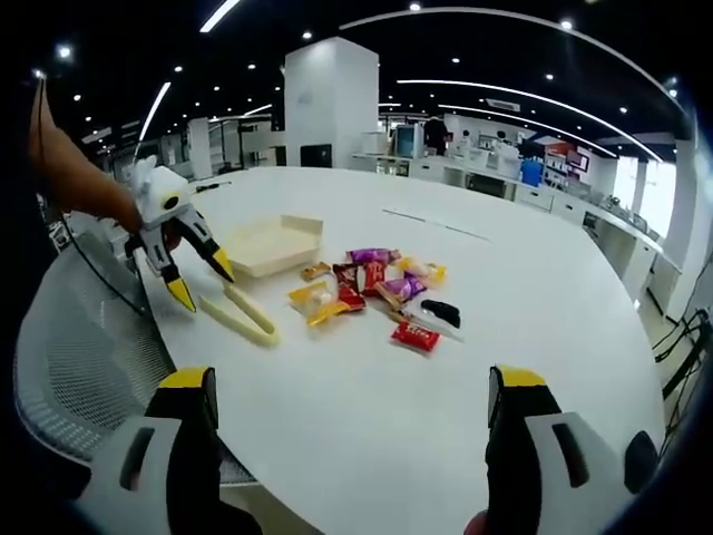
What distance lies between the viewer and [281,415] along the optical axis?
0.165 m

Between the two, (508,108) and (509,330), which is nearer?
(509,330)

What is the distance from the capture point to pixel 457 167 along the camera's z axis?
206.9 cm

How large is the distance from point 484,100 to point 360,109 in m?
4.196

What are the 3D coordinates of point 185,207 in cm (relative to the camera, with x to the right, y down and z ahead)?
(-23.3, -8.5, 25.9)

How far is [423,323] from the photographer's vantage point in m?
0.259

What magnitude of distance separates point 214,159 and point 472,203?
6.862 meters

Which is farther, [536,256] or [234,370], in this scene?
[536,256]

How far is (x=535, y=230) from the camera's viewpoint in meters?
0.571

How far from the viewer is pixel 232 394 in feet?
0.580

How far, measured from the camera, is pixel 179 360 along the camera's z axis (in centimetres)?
19.7

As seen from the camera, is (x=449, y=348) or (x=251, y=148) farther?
(x=251, y=148)

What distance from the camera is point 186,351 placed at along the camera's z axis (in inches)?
8.26

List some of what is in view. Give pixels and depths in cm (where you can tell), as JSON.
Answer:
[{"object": "red packet", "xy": [414, 337], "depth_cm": 23.4}, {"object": "mesh chair", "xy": [78, 357]}, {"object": "tray", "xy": [271, 245], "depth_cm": 42.4}]

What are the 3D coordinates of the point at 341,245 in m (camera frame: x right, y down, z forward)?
(-0.022, -0.044, 0.438)

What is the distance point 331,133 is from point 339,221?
2775mm

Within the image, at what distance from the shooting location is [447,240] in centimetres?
46.9

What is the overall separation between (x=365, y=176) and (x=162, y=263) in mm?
1053
